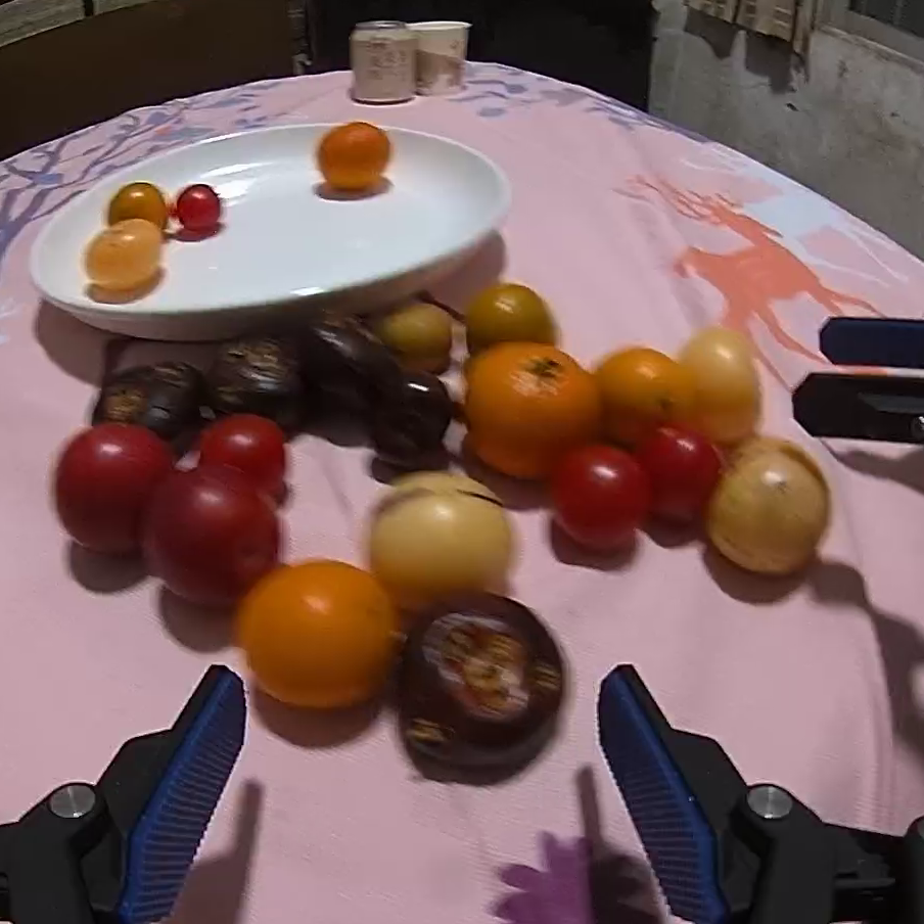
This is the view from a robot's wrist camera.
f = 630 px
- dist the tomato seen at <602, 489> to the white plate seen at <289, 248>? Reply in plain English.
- The distance is about 22.3 cm.
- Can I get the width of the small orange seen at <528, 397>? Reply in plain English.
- Something like 4.3 cm.
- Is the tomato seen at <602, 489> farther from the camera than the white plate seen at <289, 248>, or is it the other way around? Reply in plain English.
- The white plate, I'd say.
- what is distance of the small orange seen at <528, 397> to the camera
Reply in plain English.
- Somewhere near 18.4 cm.
